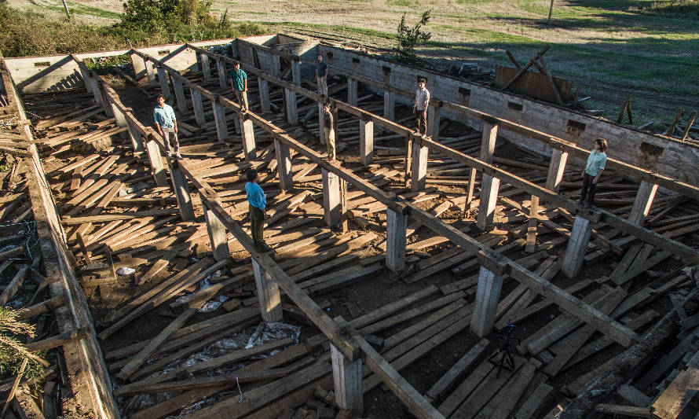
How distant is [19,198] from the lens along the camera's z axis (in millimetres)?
9617

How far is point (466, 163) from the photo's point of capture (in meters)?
9.66

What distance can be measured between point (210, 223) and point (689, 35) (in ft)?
103

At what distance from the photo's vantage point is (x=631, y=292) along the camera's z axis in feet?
25.0

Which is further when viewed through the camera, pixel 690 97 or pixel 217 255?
pixel 690 97

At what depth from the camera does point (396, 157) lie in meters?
13.2

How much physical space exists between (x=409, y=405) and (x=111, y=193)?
997 centimetres

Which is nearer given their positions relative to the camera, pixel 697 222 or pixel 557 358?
pixel 557 358

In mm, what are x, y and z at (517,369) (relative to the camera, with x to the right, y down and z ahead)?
(2379, 2263, 6180)

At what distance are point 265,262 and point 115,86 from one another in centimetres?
1764

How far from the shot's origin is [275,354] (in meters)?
6.59

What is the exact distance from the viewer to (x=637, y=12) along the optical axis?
115ft

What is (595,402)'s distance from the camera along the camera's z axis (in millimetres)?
4445

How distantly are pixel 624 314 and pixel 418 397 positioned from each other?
15.0 feet

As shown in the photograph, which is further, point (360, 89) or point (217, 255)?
point (360, 89)

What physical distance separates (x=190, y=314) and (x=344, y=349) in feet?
12.0

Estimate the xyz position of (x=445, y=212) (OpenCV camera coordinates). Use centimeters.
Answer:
(229, 7, 1041)

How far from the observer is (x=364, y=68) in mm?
18391

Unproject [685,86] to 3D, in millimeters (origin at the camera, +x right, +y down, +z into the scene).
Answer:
(13368, -4878, 17422)

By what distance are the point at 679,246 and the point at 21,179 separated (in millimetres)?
13608

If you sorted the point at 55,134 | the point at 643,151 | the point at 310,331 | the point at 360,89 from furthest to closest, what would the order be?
the point at 360,89 → the point at 55,134 → the point at 643,151 → the point at 310,331

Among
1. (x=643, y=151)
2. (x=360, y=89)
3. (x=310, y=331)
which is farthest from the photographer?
(x=360, y=89)

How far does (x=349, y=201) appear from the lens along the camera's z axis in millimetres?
10789
